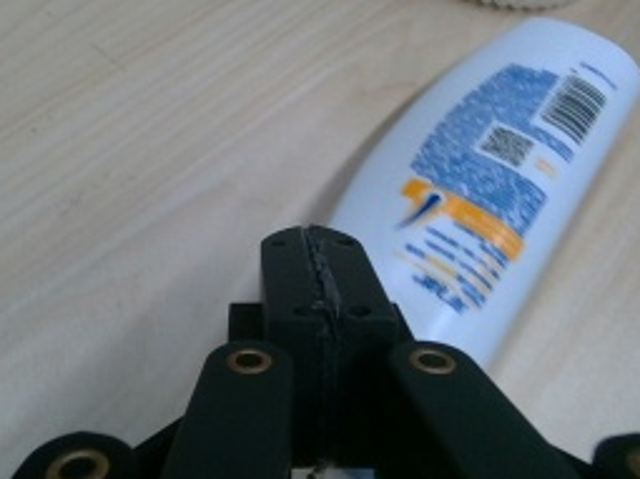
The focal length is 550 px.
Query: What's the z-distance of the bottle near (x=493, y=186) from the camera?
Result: Roughly 0.158 m
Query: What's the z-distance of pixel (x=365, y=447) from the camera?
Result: Roughly 0.082 m
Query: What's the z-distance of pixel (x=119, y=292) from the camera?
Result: Roughly 0.159 m
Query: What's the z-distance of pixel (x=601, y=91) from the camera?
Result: Roughly 0.187 m
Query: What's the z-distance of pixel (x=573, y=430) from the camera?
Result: Roughly 0.170 m
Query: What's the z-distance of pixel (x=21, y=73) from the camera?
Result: Roughly 0.188 m
